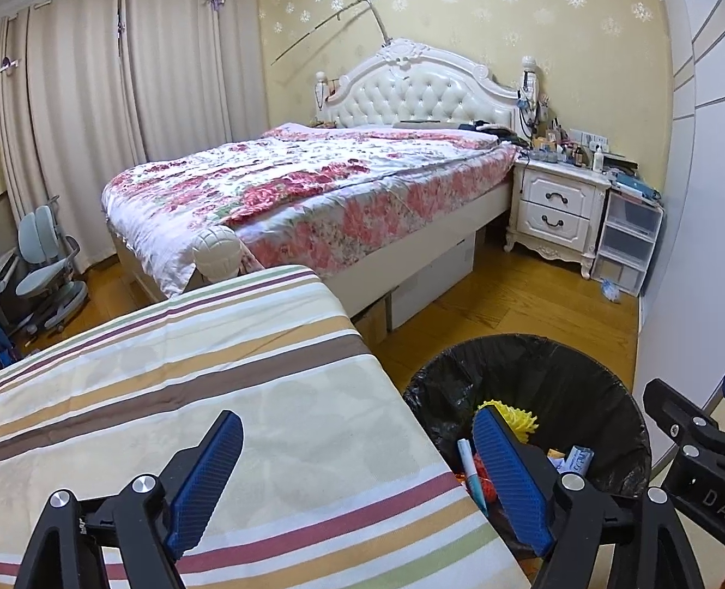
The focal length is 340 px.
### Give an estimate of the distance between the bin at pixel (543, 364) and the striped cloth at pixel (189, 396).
It's about 15.3 in.

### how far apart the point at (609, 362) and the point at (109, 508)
Looks like 56.9 in.

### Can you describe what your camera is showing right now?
A bedroom with a large bed under floral bedding, a white nightstand, beige curtains, and, closer to the camera, a striped cloth surface and a black-lined bin holding a few items, with gripper fingers at the bottom.

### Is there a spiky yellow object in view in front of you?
Yes, there is

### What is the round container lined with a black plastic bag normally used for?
Holding trash

